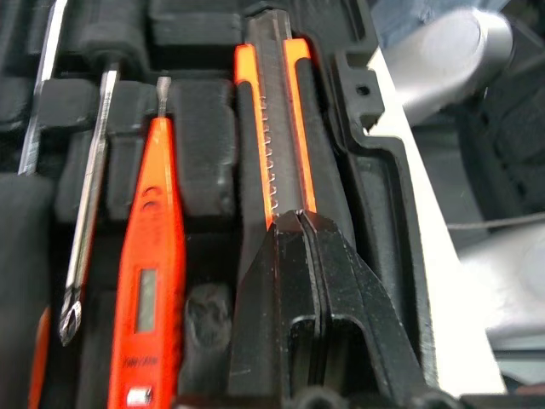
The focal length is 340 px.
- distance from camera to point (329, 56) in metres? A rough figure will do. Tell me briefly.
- Around 0.13 meters.
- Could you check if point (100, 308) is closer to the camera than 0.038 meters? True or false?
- false
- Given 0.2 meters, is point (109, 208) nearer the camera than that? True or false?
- true
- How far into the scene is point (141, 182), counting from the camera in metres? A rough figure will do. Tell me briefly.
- Maybe 0.10 meters.
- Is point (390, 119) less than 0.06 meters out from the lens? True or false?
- false
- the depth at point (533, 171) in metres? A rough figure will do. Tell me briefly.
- I'd say 0.27 meters.
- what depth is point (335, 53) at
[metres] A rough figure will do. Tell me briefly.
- It's 0.12 meters away.
